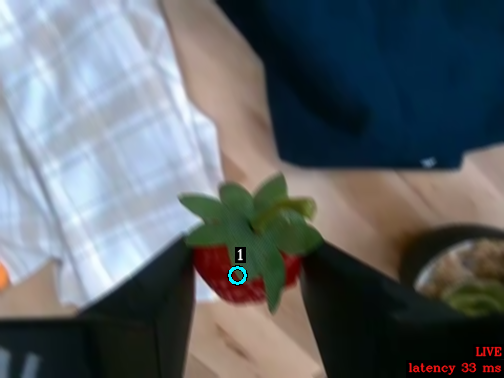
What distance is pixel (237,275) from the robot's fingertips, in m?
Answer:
0.021 m
